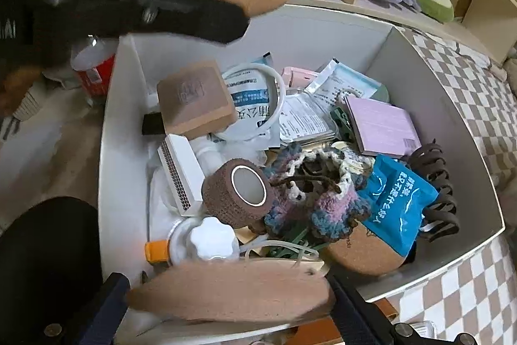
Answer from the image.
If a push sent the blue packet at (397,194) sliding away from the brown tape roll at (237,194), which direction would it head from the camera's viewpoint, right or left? right
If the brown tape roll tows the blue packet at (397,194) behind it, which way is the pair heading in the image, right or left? left
